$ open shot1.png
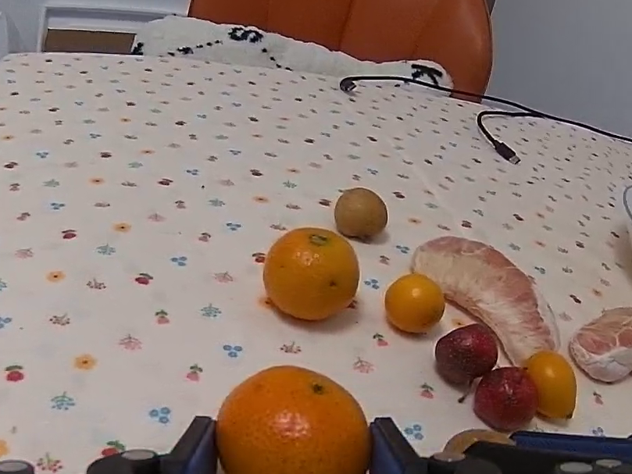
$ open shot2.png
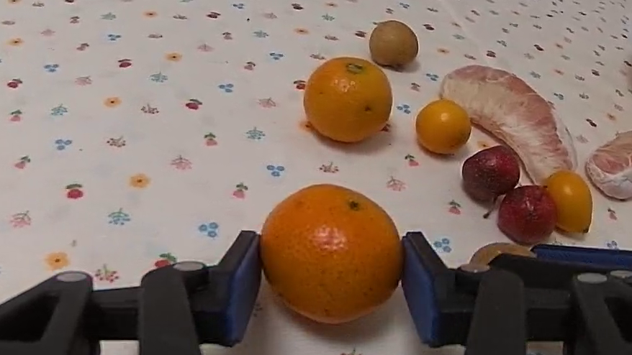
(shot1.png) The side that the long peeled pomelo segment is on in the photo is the right.
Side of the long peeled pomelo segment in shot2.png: right.
